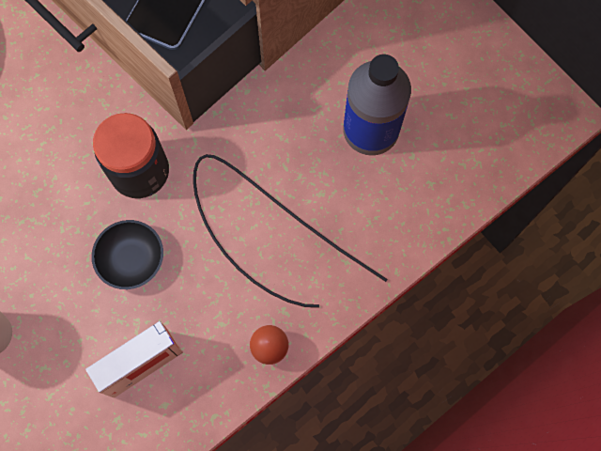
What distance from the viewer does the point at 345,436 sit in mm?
1475

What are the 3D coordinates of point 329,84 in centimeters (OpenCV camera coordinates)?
(3.5, -17.4, 100.0)

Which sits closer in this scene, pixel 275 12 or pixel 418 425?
pixel 275 12

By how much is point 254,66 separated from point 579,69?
39.1 cm

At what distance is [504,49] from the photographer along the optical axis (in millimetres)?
1013

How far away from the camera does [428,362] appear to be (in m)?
1.513

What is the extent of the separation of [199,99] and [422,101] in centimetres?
27.0

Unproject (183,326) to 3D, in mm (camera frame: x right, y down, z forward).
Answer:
(-132, 114, 915)

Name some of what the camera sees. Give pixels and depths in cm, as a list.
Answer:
- bowl (127, 255): 93.4 cm

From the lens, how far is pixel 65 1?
963mm

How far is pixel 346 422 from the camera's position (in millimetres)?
1482

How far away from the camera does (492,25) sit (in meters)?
1.022

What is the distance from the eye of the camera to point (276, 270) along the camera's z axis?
0.933m

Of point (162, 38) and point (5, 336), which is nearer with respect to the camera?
point (5, 336)

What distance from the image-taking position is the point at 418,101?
3.259ft

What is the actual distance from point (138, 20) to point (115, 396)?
1.494 feet

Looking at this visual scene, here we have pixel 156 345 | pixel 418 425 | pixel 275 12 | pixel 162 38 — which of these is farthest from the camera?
pixel 418 425

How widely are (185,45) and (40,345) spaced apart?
0.397 metres
